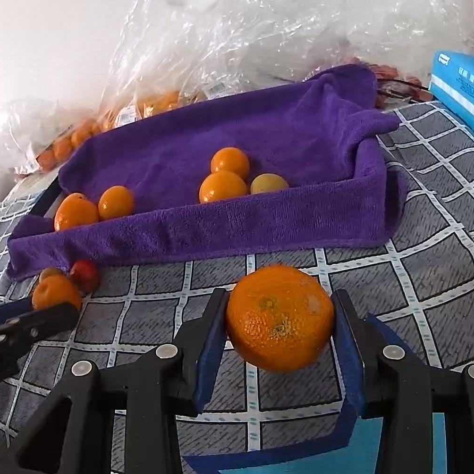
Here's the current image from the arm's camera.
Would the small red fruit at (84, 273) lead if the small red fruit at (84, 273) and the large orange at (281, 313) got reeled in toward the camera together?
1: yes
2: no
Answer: 2: no
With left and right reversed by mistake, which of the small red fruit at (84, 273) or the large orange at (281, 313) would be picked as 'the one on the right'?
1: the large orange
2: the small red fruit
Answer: 2: the small red fruit
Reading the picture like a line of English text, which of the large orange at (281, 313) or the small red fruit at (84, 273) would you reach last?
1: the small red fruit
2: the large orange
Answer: 2: the large orange
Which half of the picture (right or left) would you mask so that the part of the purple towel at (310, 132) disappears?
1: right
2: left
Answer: 1: right
